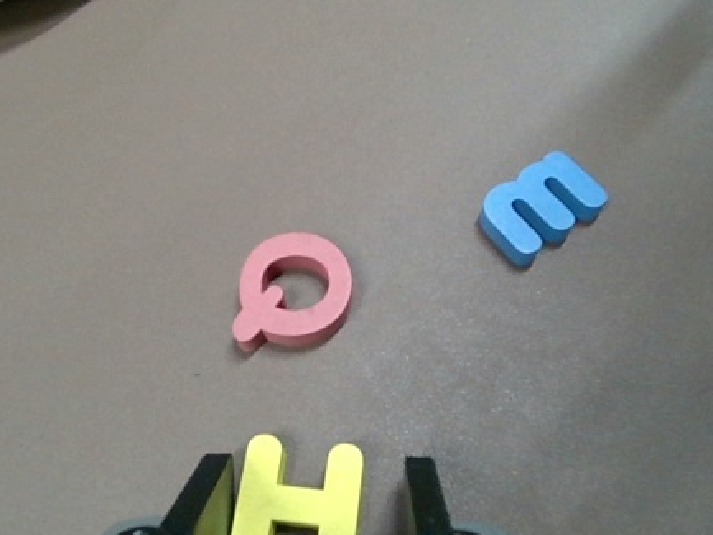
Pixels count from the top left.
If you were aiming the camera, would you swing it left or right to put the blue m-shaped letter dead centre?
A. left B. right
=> B. right
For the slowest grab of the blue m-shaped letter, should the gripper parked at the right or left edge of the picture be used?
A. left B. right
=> A. left
